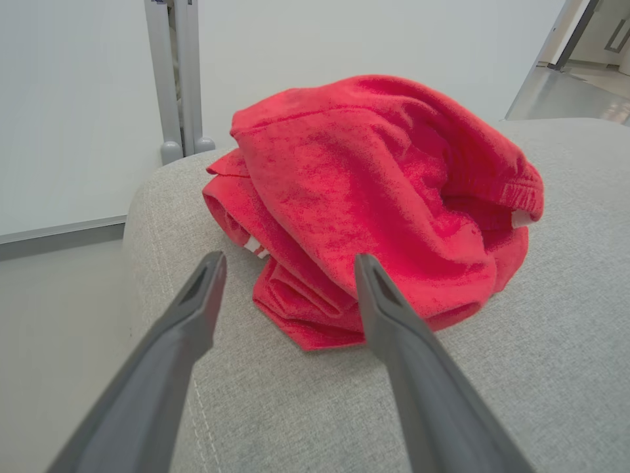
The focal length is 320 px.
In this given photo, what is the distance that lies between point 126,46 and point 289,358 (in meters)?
0.554

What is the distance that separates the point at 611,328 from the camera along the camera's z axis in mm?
258

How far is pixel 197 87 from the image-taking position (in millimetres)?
576

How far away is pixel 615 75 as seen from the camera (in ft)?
11.476

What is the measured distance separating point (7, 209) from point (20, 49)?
0.954 feet

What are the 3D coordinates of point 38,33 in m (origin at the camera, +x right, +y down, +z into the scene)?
(-0.402, -0.298, 0.411)

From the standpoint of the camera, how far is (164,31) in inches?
19.55

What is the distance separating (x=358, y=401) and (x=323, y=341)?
3.7cm

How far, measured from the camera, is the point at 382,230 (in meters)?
0.166

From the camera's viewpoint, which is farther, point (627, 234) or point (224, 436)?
point (627, 234)

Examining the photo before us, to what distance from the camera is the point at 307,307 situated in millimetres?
194

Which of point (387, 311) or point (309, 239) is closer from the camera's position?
point (387, 311)

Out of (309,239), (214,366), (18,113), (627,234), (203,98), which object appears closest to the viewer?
(309,239)

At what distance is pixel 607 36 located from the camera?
3.514 meters

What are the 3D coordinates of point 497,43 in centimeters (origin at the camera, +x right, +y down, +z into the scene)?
(46.8, -49.6, 86.3)

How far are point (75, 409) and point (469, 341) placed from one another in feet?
1.754

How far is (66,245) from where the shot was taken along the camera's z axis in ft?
2.152
